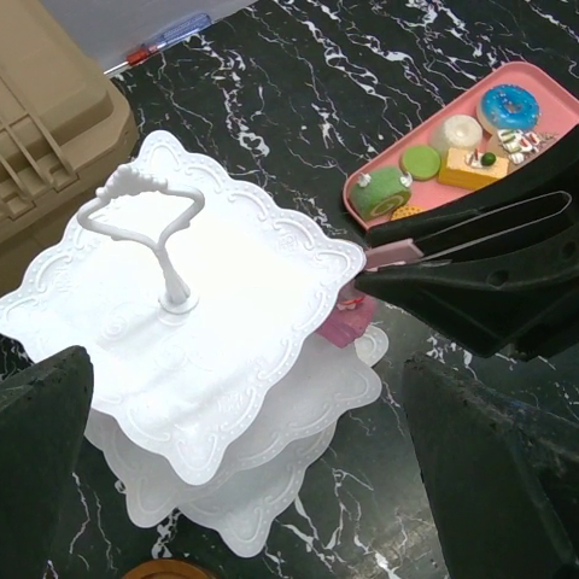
(1) If the arm adds an item to the left end of the row formed by the blue doughnut and the green roll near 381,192, which one does it go next to, the blue doughnut or the green roll?
Solution: the green roll
(2) If something were placed exactly halfway between the blue doughnut and the green roll, would it appear to the right of the blue doughnut?
Solution: no
(3) To move the pink-red tray near 562,111 to the centre of the picture, should it be slid left or right?
Solution: left
